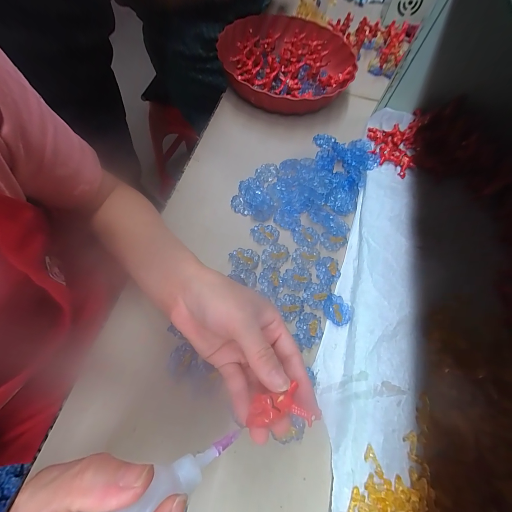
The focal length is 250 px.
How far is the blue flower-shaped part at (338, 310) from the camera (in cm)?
30.5
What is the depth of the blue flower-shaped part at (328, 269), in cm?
33.0
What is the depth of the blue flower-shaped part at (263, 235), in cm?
34.4
